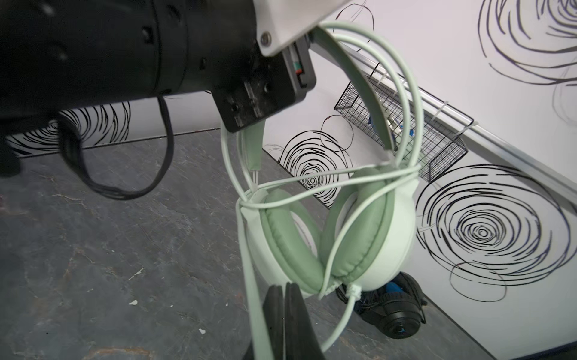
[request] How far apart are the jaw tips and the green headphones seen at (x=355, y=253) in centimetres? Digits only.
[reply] 9.4
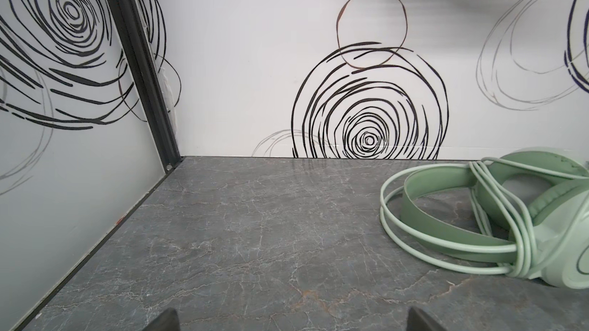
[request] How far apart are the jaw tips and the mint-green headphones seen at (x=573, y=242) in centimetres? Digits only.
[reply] 26.7
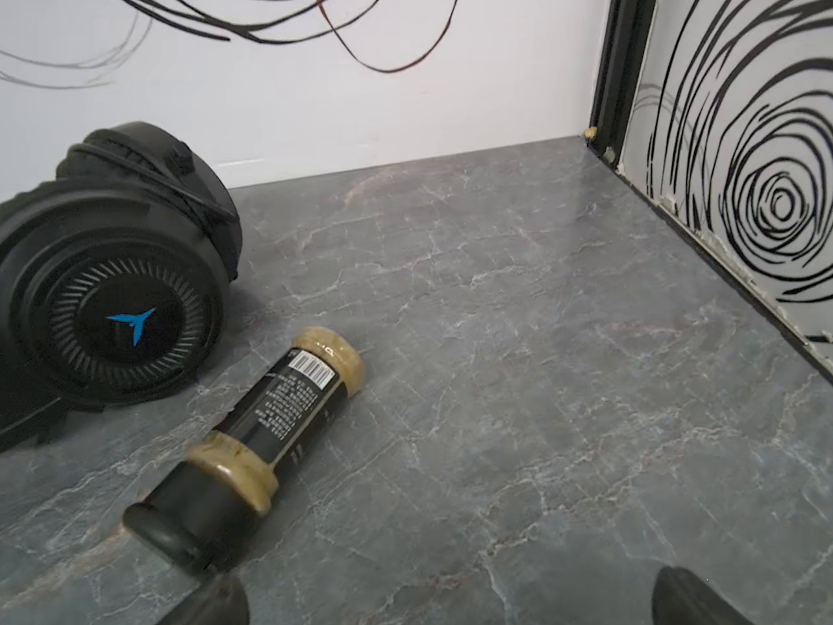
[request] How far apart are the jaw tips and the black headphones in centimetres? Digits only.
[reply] 18.8
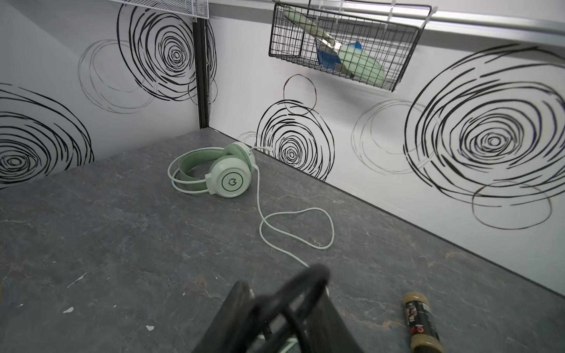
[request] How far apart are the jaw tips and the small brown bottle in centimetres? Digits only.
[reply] 33.7
